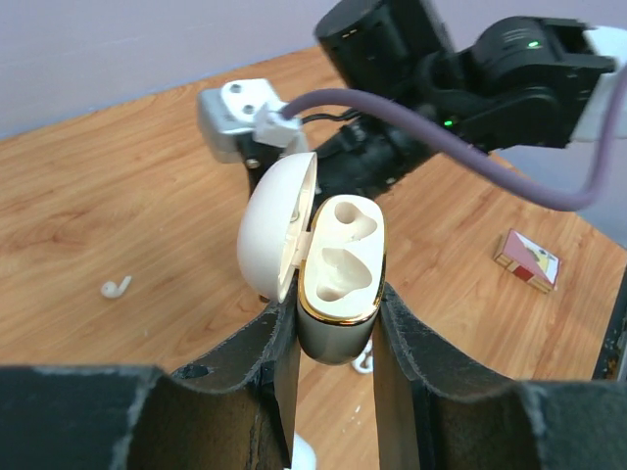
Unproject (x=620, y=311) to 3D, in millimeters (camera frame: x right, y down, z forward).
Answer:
(483, 121, 628)

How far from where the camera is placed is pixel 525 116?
0.243 meters

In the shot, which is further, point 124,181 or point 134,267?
point 124,181

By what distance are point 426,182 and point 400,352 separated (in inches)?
24.56

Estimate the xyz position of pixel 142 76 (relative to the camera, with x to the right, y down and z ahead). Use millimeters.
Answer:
(-232, -216, 594)

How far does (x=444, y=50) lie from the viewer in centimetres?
25.0

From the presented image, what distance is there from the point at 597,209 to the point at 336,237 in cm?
84.7

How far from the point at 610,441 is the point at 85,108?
0.643 metres

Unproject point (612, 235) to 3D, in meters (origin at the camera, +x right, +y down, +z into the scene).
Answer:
(0.580, 0.001, 0.776)

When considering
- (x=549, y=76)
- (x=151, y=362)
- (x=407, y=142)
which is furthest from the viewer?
(x=151, y=362)

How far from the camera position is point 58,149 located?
0.518 m

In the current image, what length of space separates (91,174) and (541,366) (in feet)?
1.952

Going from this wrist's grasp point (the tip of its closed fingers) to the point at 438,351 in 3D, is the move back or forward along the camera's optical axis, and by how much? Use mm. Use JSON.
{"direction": "back", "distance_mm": 62}

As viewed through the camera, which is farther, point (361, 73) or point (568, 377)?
point (568, 377)

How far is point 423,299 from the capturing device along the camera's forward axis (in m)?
0.530

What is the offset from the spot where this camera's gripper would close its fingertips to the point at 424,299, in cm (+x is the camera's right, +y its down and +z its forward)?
(13.3, 6.3, 38.1)

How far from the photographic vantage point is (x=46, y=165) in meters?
0.500

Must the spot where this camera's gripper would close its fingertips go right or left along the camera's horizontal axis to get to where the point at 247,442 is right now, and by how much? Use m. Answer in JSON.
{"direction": "left", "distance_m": 0.018}

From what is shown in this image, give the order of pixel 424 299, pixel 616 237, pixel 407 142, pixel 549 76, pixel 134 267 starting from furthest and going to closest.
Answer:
pixel 616 237 > pixel 424 299 > pixel 134 267 > pixel 407 142 > pixel 549 76

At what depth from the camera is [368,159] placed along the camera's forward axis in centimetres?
28.9

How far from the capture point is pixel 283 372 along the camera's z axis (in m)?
0.088

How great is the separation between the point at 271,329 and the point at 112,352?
353 millimetres

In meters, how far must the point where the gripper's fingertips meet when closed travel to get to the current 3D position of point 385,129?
0.168

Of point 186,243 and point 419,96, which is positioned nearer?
point 419,96

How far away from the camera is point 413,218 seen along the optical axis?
618 mm

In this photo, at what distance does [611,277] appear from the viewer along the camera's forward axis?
66.5 centimetres

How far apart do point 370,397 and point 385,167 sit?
25.7cm
